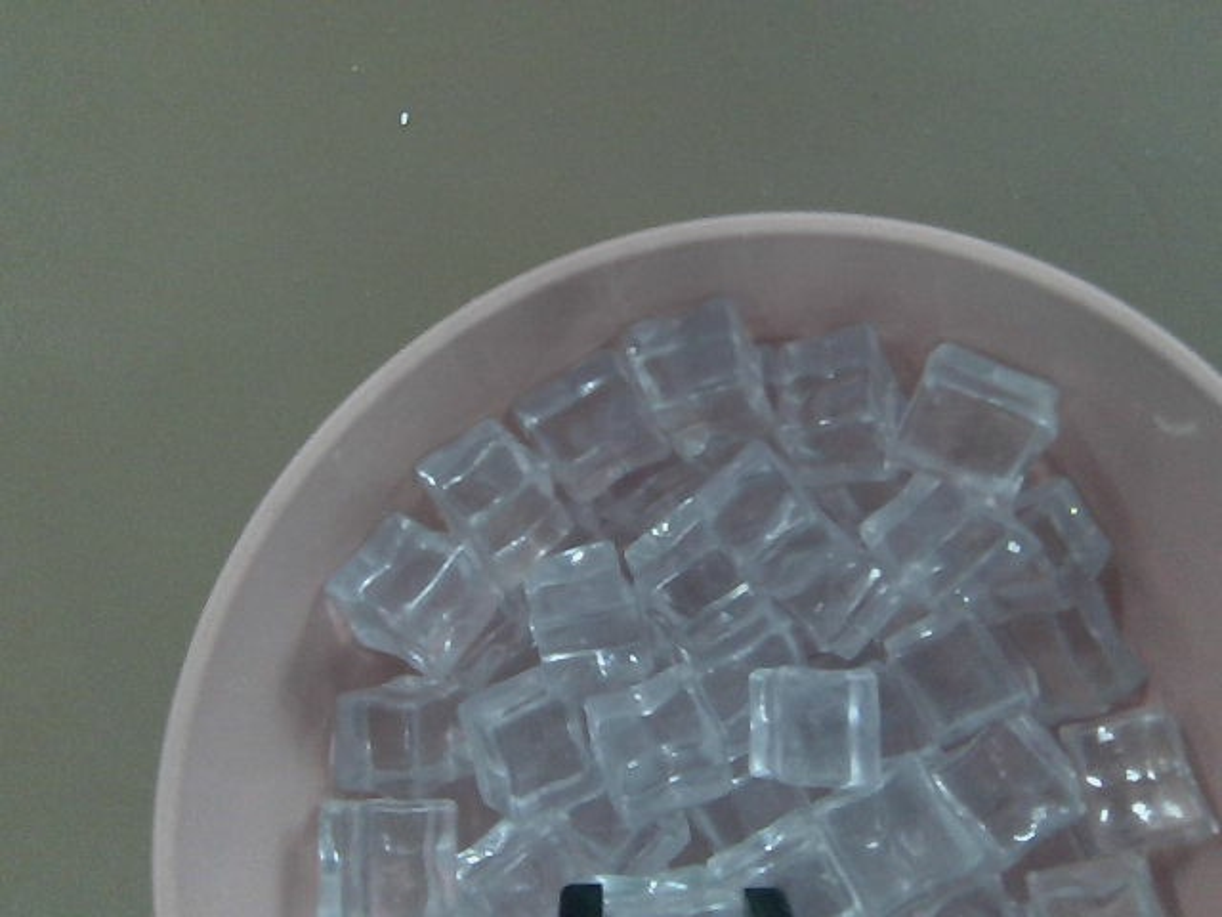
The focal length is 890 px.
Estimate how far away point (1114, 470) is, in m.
0.171
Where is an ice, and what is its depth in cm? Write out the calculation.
Position in the image: (388, 860)
Edge pixels: (319, 857), (455, 857)
Span in pixels = 455 - 319 = 136 px
True span: about 2.6 cm
Distance from the camera = focal length * true span / span in pixels = 890 * 2.6 / 136 = 17.0 cm
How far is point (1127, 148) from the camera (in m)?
0.241
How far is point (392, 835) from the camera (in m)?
0.172
